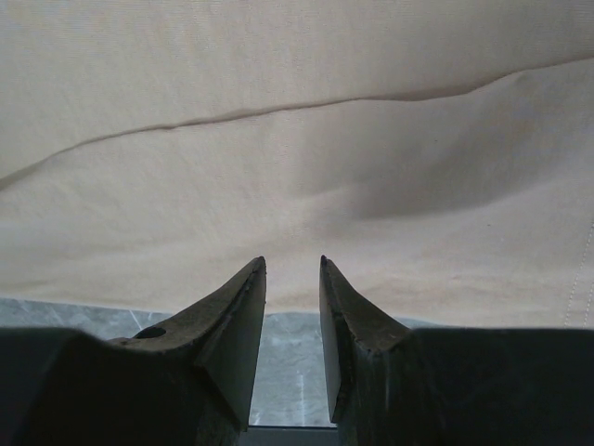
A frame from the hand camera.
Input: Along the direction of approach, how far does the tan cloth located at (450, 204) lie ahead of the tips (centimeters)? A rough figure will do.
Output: 3
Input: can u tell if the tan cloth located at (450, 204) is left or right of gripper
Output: right
